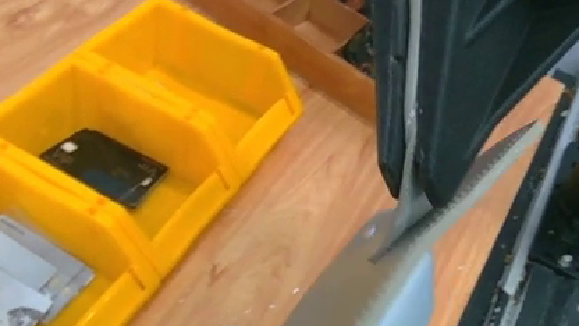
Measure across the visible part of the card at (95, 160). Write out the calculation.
Actual size ≈ 9.1 cm
Endpoints: (60, 143), (150, 188)
Size in pixels = √((150 − 60)² + (188 − 143)²) = 101 px
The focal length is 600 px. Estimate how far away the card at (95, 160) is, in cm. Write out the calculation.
Depth = focal length × actual size ÷ size in pixels = 600 × 9.1 ÷ 101 = 54.1 cm
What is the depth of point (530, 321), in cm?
55.1
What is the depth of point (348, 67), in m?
0.64
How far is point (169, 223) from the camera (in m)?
0.47
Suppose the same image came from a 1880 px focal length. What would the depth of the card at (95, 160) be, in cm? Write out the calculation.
Depth = focal length × actual size ÷ size in pixels = 1880 × 9.1 ÷ 101 = 169.4 cm
